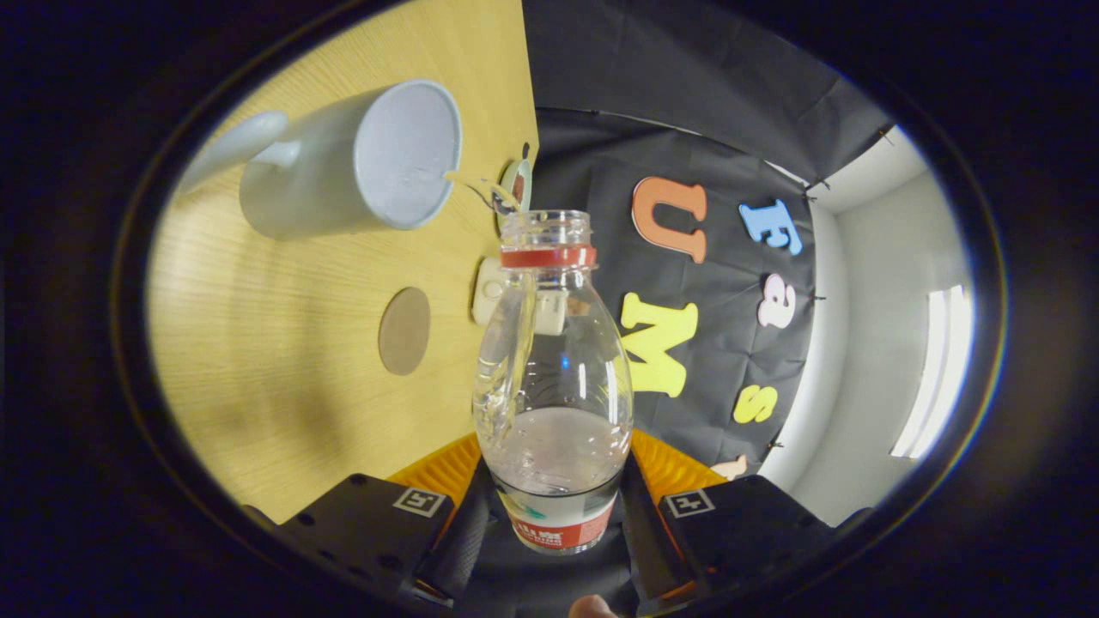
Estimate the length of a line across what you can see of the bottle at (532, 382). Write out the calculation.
Physical span: about 5.7 cm
Endpoints: (475, 382), (630, 382)
Span in the image = 630 - 475 = 155 px
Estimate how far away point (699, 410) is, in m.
0.884
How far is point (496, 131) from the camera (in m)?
0.454
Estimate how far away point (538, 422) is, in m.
0.090
